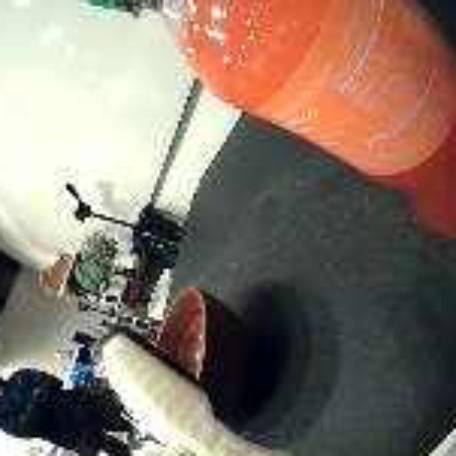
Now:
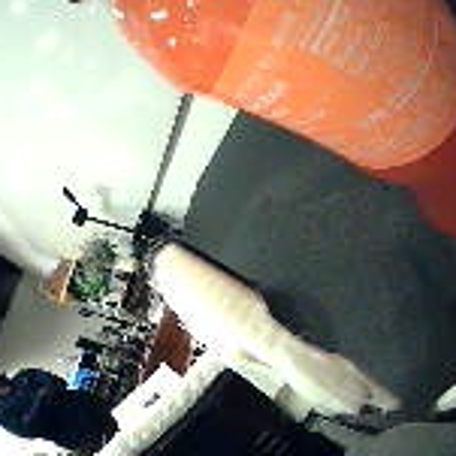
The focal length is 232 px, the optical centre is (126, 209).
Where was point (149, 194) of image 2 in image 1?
[152, 191]
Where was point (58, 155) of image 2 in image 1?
[61, 151]
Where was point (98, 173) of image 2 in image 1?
[98, 170]
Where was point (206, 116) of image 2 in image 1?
[211, 116]
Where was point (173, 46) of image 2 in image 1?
[230, 73]
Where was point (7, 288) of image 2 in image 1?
[6, 283]
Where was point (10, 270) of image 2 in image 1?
[9, 264]
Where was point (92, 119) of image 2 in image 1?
[96, 115]
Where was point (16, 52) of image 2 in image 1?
[22, 48]
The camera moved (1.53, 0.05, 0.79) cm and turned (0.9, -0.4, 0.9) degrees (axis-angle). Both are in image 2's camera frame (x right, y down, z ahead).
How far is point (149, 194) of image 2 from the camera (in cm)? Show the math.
In image 1: (152, 191)
Lens distortion: small
Corrected for the turn = (152, 191) rotated by (-0.9, 0.4, -0.9) degrees = (153, 194)
Shift in x = 153 − 149 = 4 px, too small to triangulate
Depth ≈ 107.3 cm
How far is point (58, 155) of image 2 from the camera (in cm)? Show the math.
In image 1: (61, 151)
Lens distortion: small
Corrected for the turn = (61, 151) rotated by (-0.9, 0.4, -0.9) degrees = (62, 156)
Shift in x = 62 − 58 = 4 px, too small to triangulate
Depth ≈ 103.3 cm
